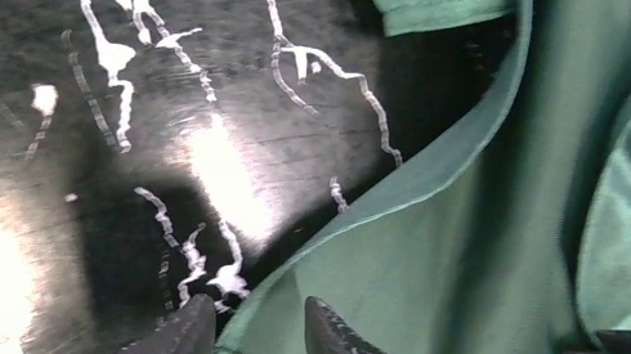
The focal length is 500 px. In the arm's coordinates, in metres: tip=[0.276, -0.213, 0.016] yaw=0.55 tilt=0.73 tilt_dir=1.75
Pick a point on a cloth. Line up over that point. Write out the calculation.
Cloth: pixel (520, 236)
Spot straight below the gripper: (252, 304)
Offset right in the picture ≈ 0.100 m
Offset up in the picture ≈ 0.017 m
Picture right, in the arm's axes = (cos(yaw), sin(yaw)) = (cos(0.55), sin(0.55)) = (0.853, 0.523)
Picture up, in the arm's axes = (-sin(yaw), cos(yaw)) = (-0.523, 0.853)
Move = offset right * picture right + offset up * picture up = 0.100 * (0.853, 0.523) + 0.017 * (-0.523, 0.853) = (0.076, 0.067) m
Goal = tip + move = (0.276, -0.213) + (0.076, 0.067) = (0.352, -0.146) m
Distance to move = sqrt(0.076^2 + 0.067^2) = 0.101 m
Already lined up (within 0.02 m)? 0.101 >= 0.02, so no
